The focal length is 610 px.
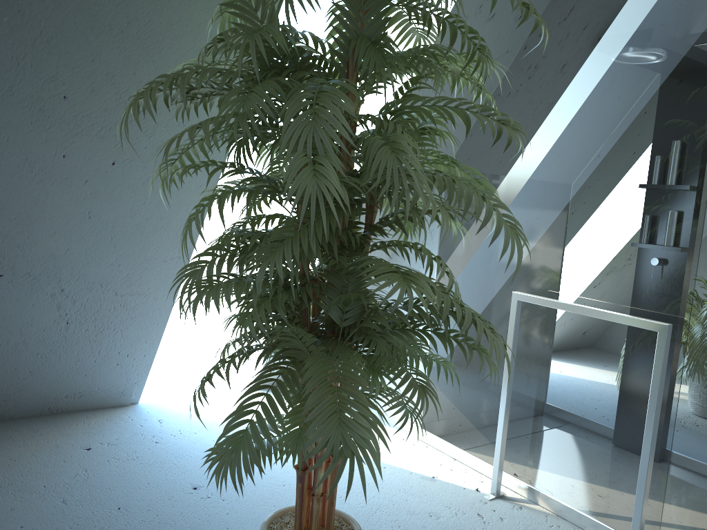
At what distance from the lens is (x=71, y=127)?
2.00 m

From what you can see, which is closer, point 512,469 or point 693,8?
point 693,8

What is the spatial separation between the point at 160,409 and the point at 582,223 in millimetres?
2272

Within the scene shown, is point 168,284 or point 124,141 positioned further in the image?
point 168,284

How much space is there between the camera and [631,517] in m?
2.18

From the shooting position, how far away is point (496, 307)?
2692 mm

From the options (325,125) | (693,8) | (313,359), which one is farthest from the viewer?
(693,8)

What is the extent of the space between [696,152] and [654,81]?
0.30 m

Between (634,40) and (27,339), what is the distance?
2664mm

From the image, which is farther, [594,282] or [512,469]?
[512,469]

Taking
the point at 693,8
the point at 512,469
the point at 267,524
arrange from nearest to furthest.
the point at 267,524, the point at 693,8, the point at 512,469

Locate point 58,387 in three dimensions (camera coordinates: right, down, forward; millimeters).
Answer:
(-1400, 581, 2903)

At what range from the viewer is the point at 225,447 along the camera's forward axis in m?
1.37

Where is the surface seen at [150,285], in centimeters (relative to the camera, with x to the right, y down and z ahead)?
(-89, 9, 268)

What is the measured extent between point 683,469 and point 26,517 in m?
2.89

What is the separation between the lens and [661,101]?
82.6 inches

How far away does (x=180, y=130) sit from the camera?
7.17ft

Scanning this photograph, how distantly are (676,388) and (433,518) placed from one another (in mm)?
988

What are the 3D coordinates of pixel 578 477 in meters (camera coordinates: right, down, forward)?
(0.87, 0.82, 2.35)

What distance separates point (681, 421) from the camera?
3.03m

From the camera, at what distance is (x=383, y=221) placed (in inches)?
62.5

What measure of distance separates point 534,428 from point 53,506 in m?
1.86

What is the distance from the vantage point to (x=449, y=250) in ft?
9.60
